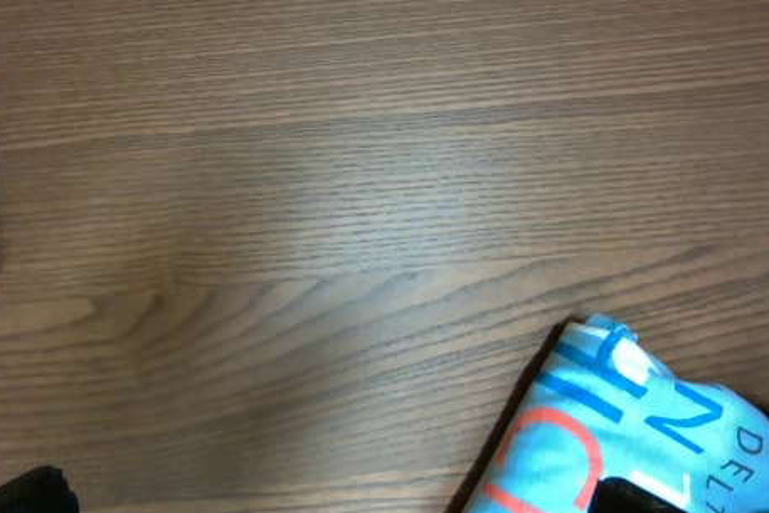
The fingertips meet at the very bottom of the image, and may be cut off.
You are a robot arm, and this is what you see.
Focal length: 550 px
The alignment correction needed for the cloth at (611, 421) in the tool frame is 15.2 centimetres to the right and 11.4 centimetres down.
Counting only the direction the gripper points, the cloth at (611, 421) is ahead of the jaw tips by 16.6 centimetres.
